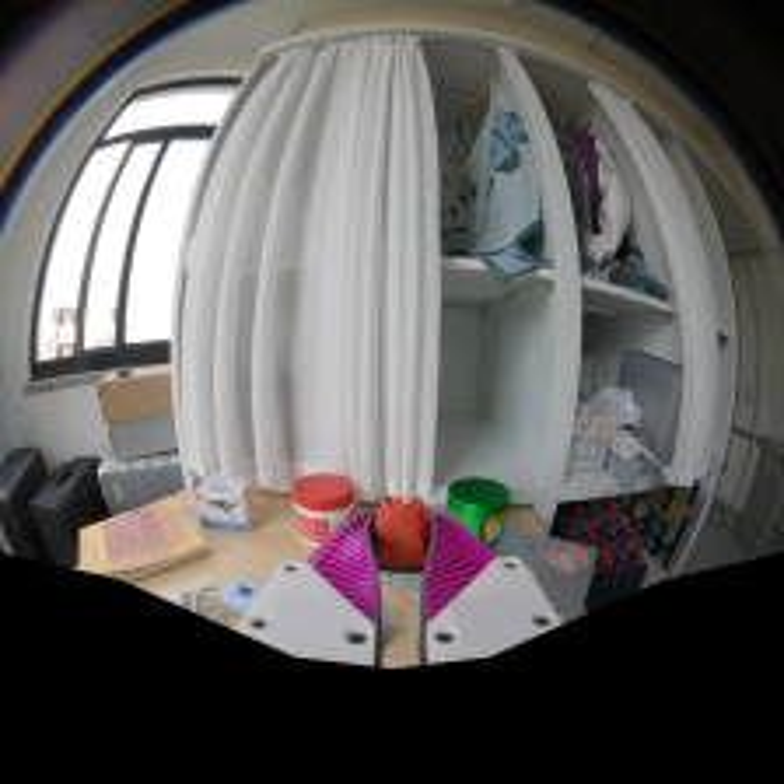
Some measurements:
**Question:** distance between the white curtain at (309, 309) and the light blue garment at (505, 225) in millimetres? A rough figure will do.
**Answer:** 450 millimetres

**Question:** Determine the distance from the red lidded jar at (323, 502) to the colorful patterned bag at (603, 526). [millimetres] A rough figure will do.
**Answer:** 733 millimetres

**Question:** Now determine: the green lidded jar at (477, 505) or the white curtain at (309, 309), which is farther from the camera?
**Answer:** the white curtain

